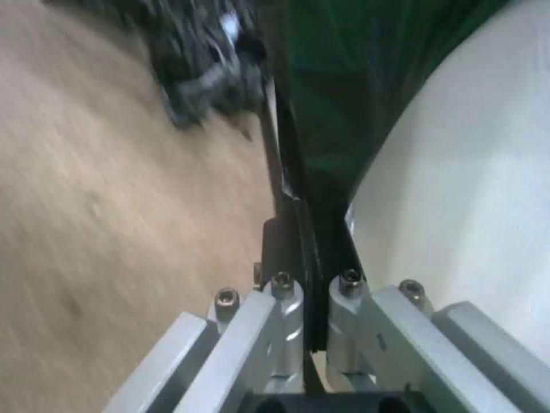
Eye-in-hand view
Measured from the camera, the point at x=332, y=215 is 12.4 cm away.
